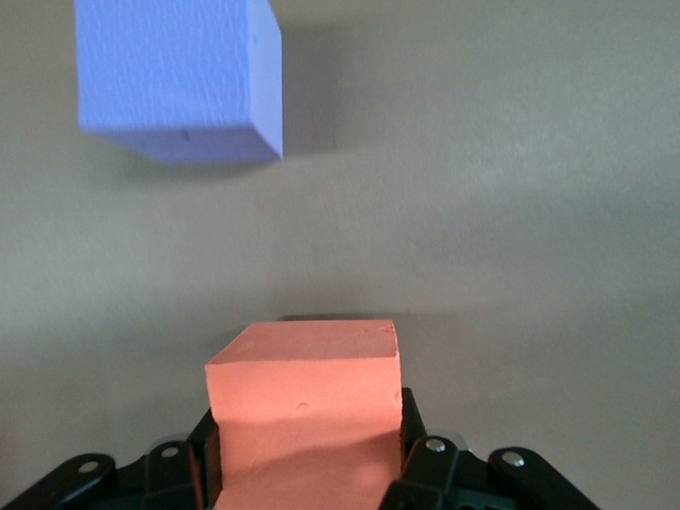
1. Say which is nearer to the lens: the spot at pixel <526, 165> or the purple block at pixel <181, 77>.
purple block at pixel <181, 77>
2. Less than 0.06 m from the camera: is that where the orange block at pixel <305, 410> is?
No.
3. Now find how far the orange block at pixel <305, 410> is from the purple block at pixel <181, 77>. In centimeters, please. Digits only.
11.6
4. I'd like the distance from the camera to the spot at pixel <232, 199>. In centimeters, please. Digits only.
19.9
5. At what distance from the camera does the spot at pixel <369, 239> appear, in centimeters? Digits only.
19.7
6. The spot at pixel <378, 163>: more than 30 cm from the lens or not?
No.
